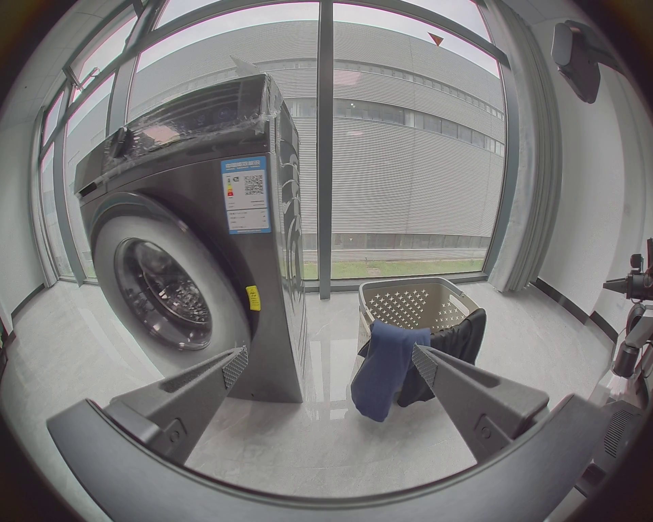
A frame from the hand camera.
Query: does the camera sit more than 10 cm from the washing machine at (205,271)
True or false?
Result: True.
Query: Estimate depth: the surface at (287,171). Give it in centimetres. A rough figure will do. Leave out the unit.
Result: 32
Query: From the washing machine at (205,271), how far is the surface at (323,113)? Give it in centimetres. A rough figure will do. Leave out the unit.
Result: 84
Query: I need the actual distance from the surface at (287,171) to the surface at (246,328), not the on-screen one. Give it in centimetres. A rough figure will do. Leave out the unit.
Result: 31
